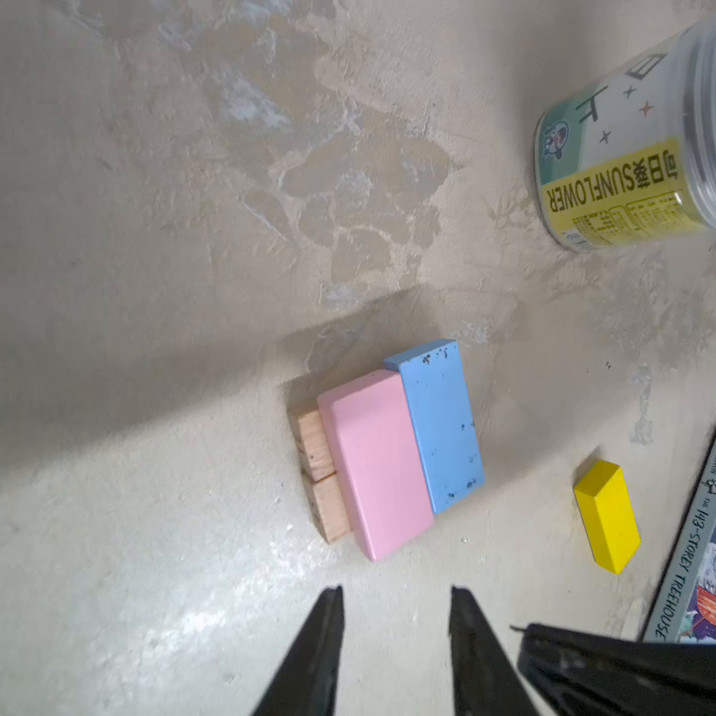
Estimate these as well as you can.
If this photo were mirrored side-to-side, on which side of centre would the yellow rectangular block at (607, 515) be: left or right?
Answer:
left
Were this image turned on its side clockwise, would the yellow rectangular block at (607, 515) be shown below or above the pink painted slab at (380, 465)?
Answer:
below
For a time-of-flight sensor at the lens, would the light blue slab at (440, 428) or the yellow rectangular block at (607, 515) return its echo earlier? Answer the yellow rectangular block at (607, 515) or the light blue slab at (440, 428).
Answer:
the light blue slab
